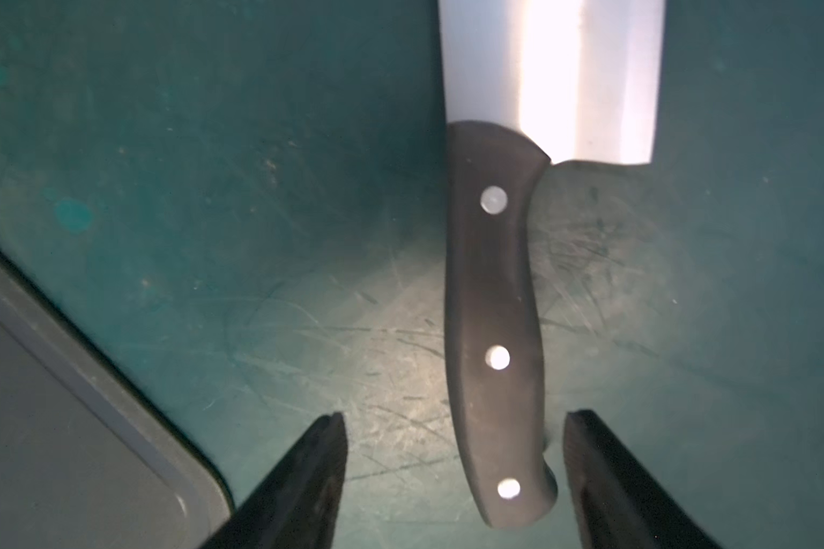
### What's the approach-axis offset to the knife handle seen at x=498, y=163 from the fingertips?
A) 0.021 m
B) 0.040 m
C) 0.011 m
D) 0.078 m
B)

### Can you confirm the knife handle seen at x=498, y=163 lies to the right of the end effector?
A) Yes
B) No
A)

